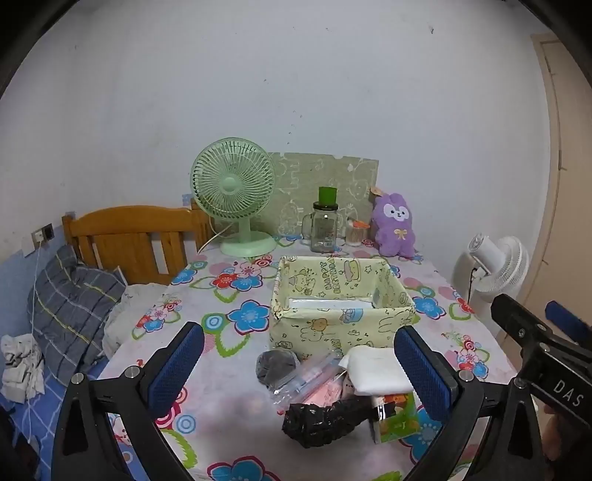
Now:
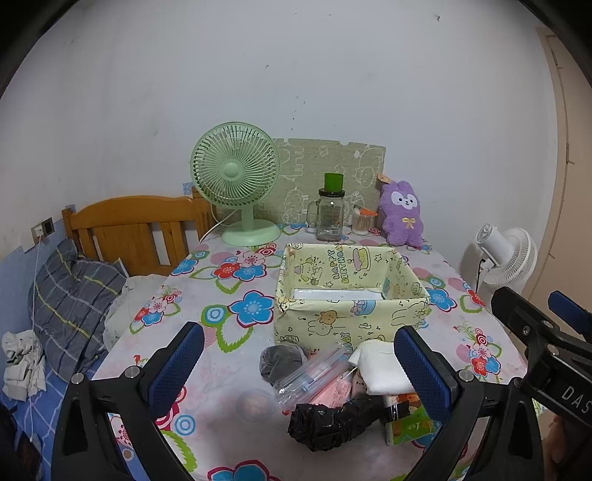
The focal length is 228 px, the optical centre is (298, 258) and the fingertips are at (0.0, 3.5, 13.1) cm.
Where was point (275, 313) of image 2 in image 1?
[271, 321]
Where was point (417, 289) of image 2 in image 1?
[403, 298]
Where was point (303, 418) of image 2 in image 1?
[296, 416]
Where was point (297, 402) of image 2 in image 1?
[291, 402]
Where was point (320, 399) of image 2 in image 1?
[312, 400]
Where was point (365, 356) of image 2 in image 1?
[354, 360]
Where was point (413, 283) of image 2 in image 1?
[400, 293]
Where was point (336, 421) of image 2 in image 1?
[326, 419]
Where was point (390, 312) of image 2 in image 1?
[378, 320]
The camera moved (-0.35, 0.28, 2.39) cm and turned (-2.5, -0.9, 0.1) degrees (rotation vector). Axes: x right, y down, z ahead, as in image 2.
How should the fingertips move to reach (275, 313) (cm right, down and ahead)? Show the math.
Match in image 1: (271, 321)
Lens distortion: small
Without the rotation = (271, 321) rotated by (2.5, 0.9, -0.1) degrees = (275, 310)
Shift in y = 310 − 313 = -3 px, too small to triangulate
Depth by eye ≈ 25.6 cm
Right of the camera ≈ -2.6 cm
Down from the camera ≈ 6.4 cm
From the fingertips = (right, down, depth) − fingertips = (-2.6, 6.4, 25.6) − (0.0, 3.5, 13.1) = (-2.6, 2.9, 12.5) cm
Would closing now pinch that exact spot? no
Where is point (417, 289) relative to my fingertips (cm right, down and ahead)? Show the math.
Match in image 1: (403, 298)
Lens distortion: too large to triangulate
Depth by eye ≈ 27.6 cm
Right of the camera ≈ 16.0 cm
Down from the camera ≈ 4.1 cm
From the fingertips = (right, down, depth) − fingertips = (16.0, 4.1, 27.6) − (0.0, 3.5, 13.1) = (16.0, 0.6, 14.5) cm
Would closing now pinch that exact spot? no
